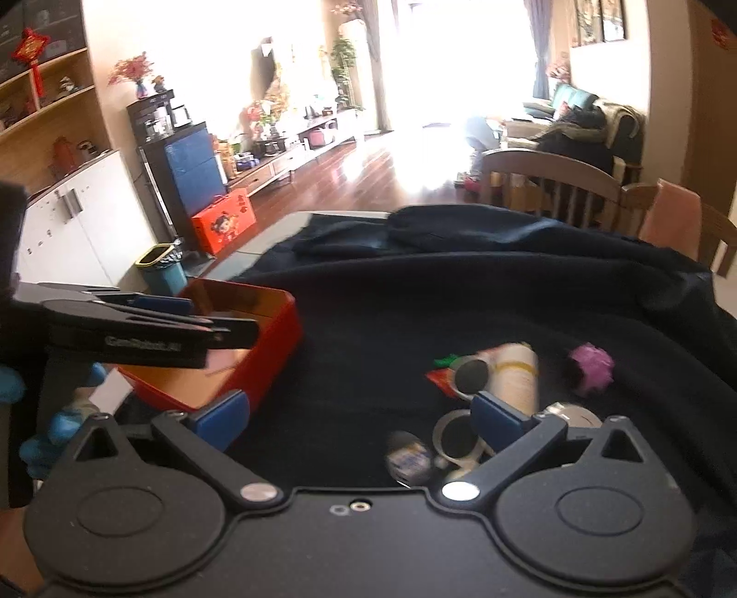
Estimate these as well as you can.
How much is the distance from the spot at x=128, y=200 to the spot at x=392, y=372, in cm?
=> approx 205.6 centimeters
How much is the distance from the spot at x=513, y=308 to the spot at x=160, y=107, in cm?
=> approx 256.6 centimeters
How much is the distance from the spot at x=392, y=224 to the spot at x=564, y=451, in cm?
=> approx 51.6 centimeters
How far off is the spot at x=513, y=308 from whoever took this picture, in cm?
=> It's 39.3 centimeters away.
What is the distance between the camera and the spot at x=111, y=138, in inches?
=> It's roughly 56.1 inches from the lens.
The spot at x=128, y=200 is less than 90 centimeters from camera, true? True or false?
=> False
